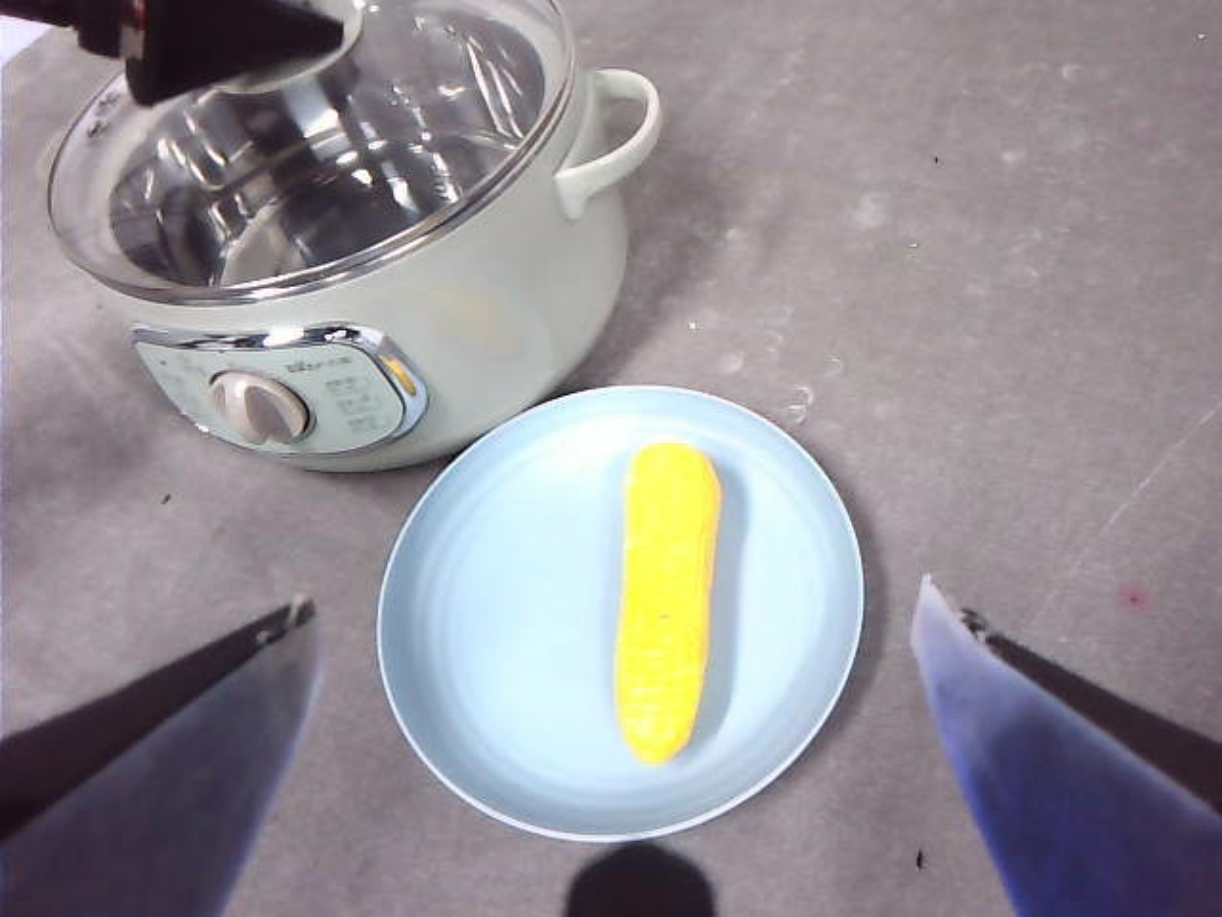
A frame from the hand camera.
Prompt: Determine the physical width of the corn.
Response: 35 mm

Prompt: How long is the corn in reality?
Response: 129 mm

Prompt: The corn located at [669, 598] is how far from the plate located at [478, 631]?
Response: 93 mm

